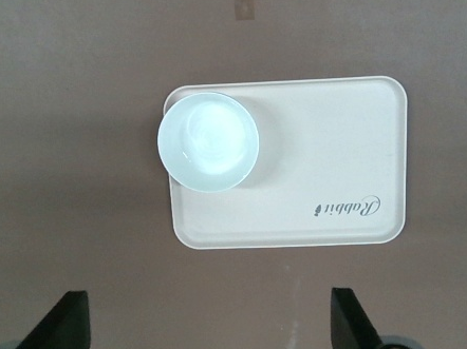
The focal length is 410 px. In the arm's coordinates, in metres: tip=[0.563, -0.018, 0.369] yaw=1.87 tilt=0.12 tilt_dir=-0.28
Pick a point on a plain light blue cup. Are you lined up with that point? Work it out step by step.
Plain light blue cup: at (207, 137)
Where the gripper would land: (248, 140)
Error right in the picture ~ -0.052 m
Error up in the picture ~ 0.002 m
Picture right, in the arm's axes = (cos(yaw), sin(yaw)) = (cos(1.87), sin(1.87)) = (-0.295, 0.956)
Picture up, in the arm's axes = (-sin(yaw), cos(yaw)) = (-0.956, -0.295)
Move = error right * picture right + error up * picture up = -0.052 * (-0.295, 0.956) + 0.002 * (-0.956, -0.295) = (0.013, -0.050) m
Target = tip + move = (0.563, -0.018) + (0.013, -0.050) = (0.576, -0.068) m
Distance to move = sqrt(0.013**2 + (-0.050)**2) = 0.052 m
Lined up (within 0.02 m)? 0.052 >= 0.02, so no
